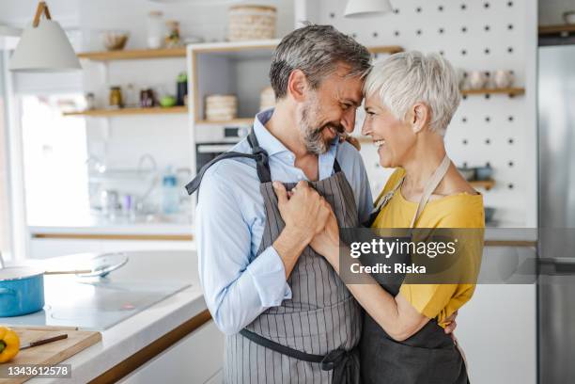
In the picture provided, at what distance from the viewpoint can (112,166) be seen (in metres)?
5.26

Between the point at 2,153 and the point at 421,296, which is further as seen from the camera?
the point at 2,153

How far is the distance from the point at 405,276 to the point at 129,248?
3373 mm

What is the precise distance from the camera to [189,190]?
5.12 feet

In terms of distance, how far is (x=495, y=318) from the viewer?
3.38 m

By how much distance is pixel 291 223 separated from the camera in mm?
1450

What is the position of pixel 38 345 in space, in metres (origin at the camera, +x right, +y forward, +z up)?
(-0.57, 1.49, -0.35)

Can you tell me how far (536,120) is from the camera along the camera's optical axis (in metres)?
3.67

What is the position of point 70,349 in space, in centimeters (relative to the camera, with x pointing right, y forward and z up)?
(-49, 148, -35)

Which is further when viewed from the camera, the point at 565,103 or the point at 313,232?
the point at 565,103

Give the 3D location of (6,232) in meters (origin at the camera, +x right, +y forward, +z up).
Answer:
(-2.45, 5.73, -0.35)

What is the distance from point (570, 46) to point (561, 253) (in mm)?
1119

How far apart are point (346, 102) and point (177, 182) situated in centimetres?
363

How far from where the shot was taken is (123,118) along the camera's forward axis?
5.22m

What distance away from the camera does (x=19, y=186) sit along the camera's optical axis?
5.73 meters

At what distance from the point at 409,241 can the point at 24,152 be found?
4.95 metres

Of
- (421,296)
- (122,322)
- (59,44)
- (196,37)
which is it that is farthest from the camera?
(196,37)

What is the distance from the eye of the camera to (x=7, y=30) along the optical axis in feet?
9.23

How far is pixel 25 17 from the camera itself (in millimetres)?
5504

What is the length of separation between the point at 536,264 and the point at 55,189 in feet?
13.2

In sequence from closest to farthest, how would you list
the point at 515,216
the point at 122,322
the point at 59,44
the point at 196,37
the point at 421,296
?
the point at 421,296
the point at 122,322
the point at 59,44
the point at 515,216
the point at 196,37

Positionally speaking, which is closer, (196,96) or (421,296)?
(421,296)

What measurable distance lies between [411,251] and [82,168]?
4.64 m
